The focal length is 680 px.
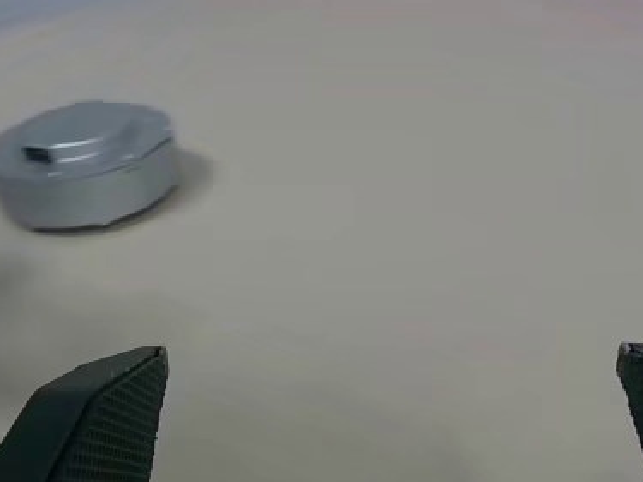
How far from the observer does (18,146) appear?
30.4 centimetres

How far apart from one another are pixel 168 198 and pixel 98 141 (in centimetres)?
4.5

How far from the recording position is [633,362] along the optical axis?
3.89 inches

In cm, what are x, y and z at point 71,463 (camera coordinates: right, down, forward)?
(-2.6, 2.3, 6.7)

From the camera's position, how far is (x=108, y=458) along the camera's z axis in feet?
0.253

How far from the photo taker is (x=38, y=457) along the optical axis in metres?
0.066

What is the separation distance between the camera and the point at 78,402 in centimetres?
7.4

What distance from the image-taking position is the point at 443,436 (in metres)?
0.186

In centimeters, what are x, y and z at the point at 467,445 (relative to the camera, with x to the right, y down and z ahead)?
(4.0, 5.6, 18.2)

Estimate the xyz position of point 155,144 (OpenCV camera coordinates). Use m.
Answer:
(-0.074, -0.042, 0.305)

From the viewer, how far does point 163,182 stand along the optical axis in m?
0.312

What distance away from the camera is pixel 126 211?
0.300m

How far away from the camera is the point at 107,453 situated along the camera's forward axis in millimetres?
77
